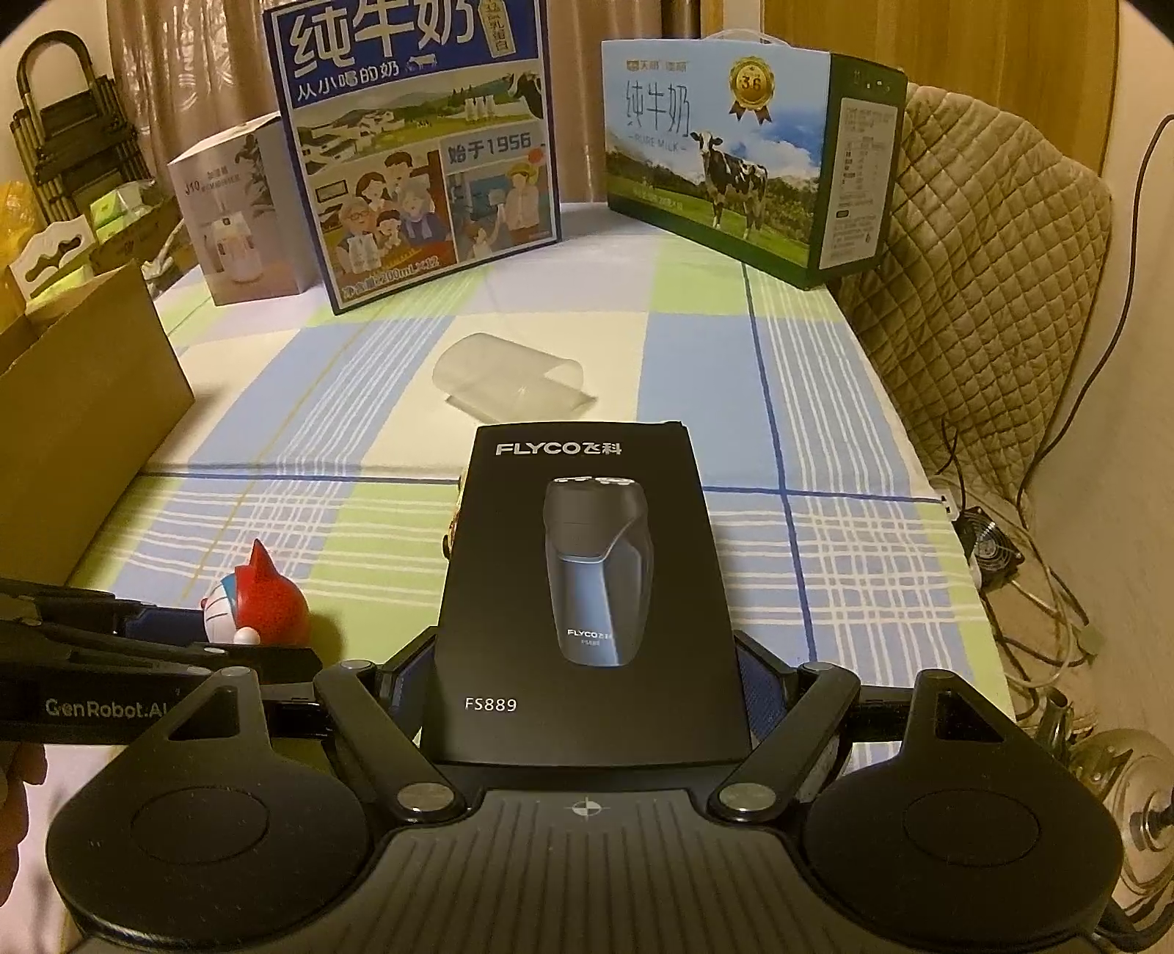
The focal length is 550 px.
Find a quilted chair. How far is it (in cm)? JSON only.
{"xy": [991, 294], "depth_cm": 50.0}
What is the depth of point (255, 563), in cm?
18.2
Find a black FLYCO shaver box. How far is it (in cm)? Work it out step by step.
Location: (588, 580)
Edge pixels: (444, 594), (724, 594)
Size in pixels = 724 - 444 = 280 px
Real size ≈ 6.9 cm
Distance from the camera = focal length × real size / size in pixels = 550 × 6.9 / 280 = 13.6 cm
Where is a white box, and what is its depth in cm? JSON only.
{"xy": [232, 213], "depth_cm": 38.8}
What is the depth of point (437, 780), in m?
0.06
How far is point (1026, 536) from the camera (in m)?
0.59
